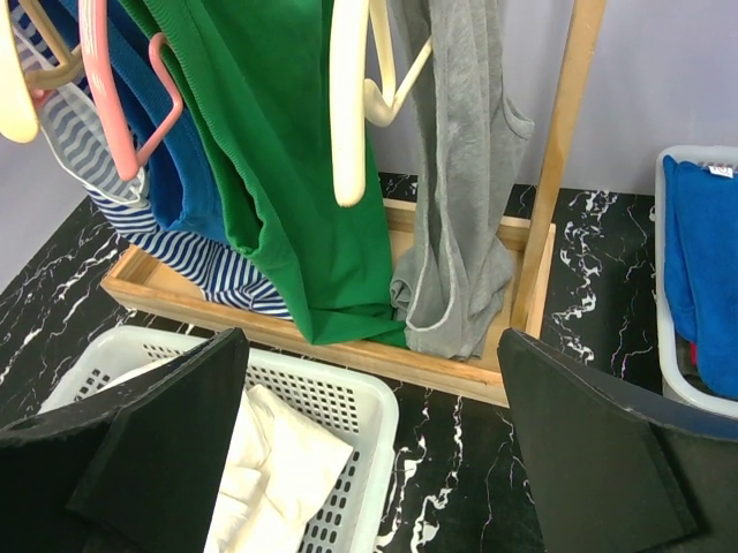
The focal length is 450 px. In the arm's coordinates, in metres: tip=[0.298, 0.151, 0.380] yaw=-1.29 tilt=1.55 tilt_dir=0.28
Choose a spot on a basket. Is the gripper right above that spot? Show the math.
Basket: at (352, 403)
Going straight down, the gripper lands at: (428, 537)
Offset right in the picture ≈ -0.062 m
Offset up in the picture ≈ 0.107 m
Picture right, in the arm's axes = (cos(yaw), sin(yaw)) = (cos(-1.29), sin(-1.29)) = (0.277, -0.961)
Picture up, in the arm's axes = (-sin(yaw), cos(yaw)) = (0.961, 0.277)
Move = offset right × picture right + offset up × picture up = -0.062 × (0.277, -0.961) + 0.107 × (0.961, 0.277) = (0.086, 0.089) m
Target = tip + move = (0.298, 0.151) + (0.086, 0.089) = (0.384, 0.240) m
Distance to move = √(0.086² + 0.089²) = 0.124 m
Lined up (within 0.02 m)? 0.124 ≥ 0.02, so no
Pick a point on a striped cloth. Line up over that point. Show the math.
Striped cloth: at (228, 281)
Going straight down, the gripper lands at: (428, 537)
Offset right in the picture ≈ -0.188 m
Offset up in the picture ≈ 0.228 m
Picture right, in the arm's axes = (cos(yaw), sin(yaw)) = (cos(-1.29), sin(-1.29)) = (0.277, -0.961)
Picture up, in the arm's axes = (-sin(yaw), cos(yaw)) = (0.961, 0.277)
Move = offset right × picture right + offset up × picture up = -0.188 × (0.277, -0.961) + 0.228 × (0.961, 0.277) = (0.167, 0.244) m
Target = tip + move = (0.298, 0.151) + (0.167, 0.244) = (0.465, 0.395) m
Distance to move = √(0.167² + 0.244²) = 0.296 m
Already lined up (within 0.02 m)? 0.296 ≥ 0.02, so no
